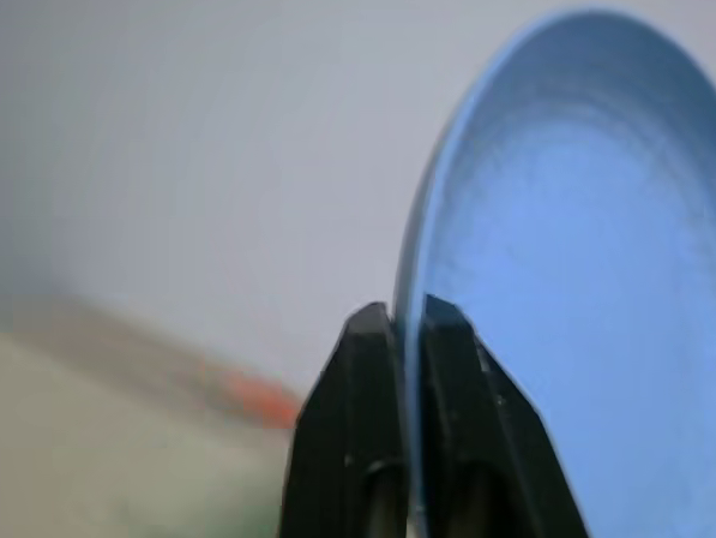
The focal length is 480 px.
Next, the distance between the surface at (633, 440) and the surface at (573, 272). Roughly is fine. 59 mm
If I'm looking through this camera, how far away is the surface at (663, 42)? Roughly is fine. 143 mm
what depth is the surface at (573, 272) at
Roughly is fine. 141 mm
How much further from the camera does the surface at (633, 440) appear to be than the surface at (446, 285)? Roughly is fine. 33 mm
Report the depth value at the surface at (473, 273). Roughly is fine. 121 mm
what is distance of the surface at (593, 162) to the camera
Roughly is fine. 149 mm
